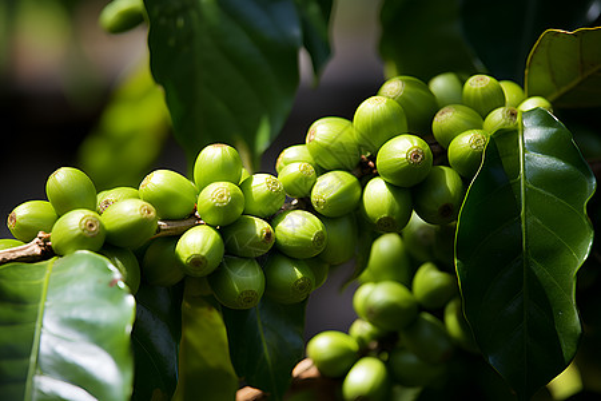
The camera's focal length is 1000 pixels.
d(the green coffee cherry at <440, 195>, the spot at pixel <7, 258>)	3.8 inches
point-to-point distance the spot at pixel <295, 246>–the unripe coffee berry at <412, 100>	1.9 inches
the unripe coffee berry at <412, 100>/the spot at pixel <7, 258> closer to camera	the spot at pixel <7, 258>
